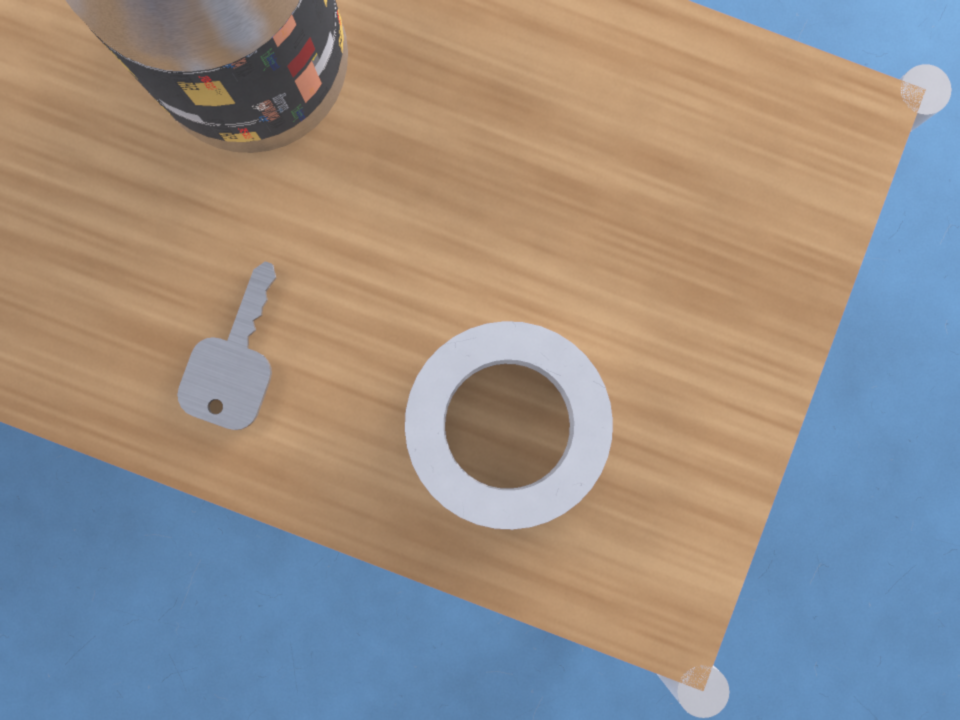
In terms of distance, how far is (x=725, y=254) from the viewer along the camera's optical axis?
0.41m

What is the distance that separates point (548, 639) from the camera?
0.73m

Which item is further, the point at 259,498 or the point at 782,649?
the point at 782,649

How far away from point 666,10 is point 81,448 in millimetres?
188

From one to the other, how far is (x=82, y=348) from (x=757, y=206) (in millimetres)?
177

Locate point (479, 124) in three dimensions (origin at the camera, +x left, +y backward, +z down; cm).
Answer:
(0.0, -40.8, -6.1)

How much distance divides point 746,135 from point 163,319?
0.16m

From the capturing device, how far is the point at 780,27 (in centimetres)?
74.2

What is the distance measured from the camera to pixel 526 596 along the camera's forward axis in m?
0.40

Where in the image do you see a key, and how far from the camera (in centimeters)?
[231,365], 40.1 centimeters

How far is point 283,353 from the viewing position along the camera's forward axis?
40.5 cm

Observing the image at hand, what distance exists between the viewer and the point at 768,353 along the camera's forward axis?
405 millimetres

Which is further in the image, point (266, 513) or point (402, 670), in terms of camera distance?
point (402, 670)

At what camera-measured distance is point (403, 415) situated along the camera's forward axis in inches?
15.89

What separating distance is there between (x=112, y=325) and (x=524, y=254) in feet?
0.35

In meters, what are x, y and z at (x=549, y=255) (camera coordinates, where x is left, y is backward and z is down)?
(-0.018, -0.406, -0.027)

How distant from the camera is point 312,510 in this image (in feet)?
1.32
